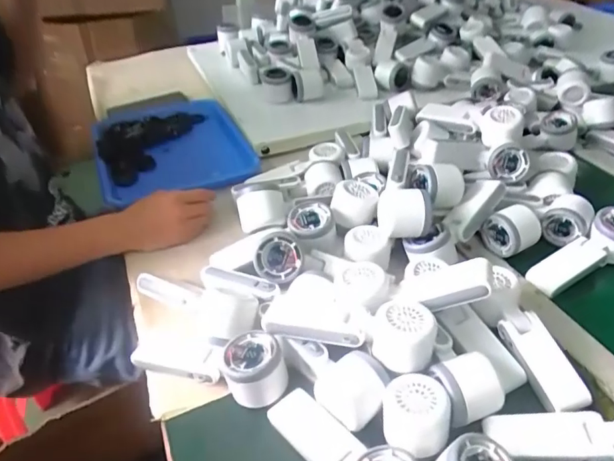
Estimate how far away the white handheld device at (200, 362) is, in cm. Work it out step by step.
Edge pixels: (132, 363), (282, 350)
Real size ≈ 15.5 cm
Apparent size = √((282 - 132)² + (363 - 350)²) = 151 px
Focal length ≈ 480 px
Distance from the camera = focal length · real size / apparent size = 480 · 15.5 / 151 = 49.3 cm
